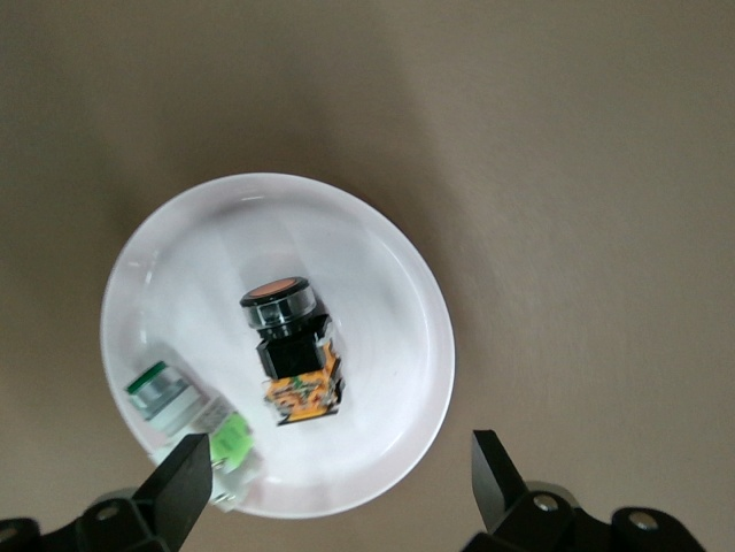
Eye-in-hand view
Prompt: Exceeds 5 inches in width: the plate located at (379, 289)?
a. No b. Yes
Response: b

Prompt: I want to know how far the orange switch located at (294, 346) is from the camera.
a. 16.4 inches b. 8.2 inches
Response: b

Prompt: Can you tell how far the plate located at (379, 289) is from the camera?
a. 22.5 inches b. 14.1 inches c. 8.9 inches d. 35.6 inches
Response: c

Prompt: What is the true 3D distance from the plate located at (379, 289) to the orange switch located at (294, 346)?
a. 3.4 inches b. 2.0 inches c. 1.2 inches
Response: b

